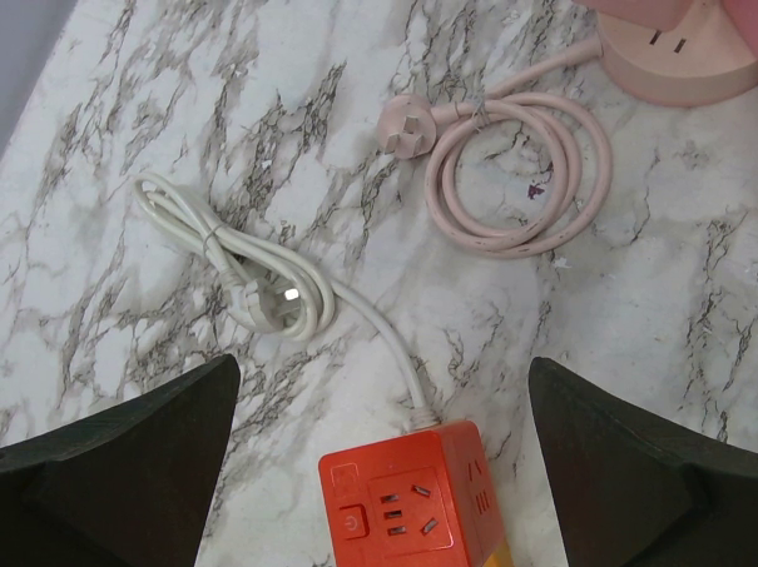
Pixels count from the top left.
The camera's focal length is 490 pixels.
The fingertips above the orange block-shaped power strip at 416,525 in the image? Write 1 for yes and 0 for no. 1
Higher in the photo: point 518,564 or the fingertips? the fingertips
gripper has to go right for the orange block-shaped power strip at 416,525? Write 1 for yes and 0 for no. 1
